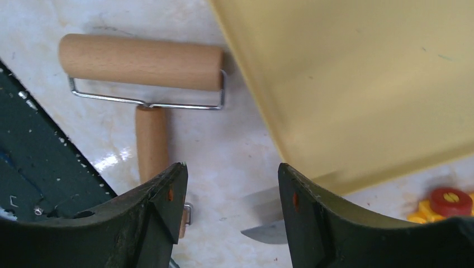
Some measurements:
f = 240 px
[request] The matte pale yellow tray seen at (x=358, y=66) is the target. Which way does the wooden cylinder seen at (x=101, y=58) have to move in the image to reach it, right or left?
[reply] right
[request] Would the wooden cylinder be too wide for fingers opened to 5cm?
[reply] no
